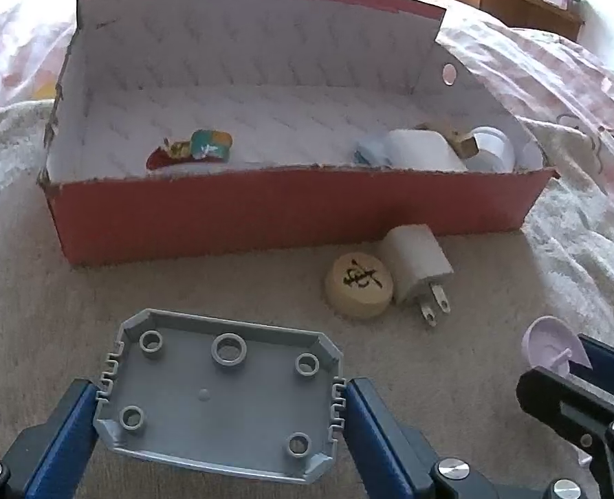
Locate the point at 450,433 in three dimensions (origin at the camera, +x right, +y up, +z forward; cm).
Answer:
(6.2, -7.4, 15.7)

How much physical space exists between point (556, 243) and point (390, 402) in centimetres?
19.1

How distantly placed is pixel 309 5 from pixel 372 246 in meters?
0.182

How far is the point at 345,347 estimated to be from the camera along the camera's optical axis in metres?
0.175

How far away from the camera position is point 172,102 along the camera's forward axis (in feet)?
0.878

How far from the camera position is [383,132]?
29.4cm

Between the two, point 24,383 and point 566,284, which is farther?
point 566,284

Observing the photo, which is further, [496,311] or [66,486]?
[496,311]

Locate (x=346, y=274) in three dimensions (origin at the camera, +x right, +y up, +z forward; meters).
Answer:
(0.018, -0.011, 0.185)

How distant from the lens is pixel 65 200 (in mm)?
139

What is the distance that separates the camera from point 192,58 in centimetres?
27.3

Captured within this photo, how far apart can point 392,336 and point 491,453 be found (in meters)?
0.070

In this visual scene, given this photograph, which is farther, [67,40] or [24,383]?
[67,40]

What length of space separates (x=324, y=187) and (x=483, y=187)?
3.75 inches

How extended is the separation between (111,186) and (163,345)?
6.6 cm

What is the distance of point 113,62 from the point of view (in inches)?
9.86

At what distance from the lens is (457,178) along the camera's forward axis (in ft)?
0.644

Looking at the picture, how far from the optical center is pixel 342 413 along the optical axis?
112mm

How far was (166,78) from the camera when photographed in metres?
0.276

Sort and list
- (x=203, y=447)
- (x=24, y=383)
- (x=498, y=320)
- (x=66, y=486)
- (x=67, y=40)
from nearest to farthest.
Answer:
(x=66, y=486), (x=203, y=447), (x=24, y=383), (x=498, y=320), (x=67, y=40)

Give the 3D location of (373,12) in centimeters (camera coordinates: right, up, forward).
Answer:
(5.7, 17.8, 28.3)

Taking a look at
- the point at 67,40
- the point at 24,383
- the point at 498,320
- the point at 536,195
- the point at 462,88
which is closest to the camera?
the point at 24,383

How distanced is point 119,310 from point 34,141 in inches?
5.73
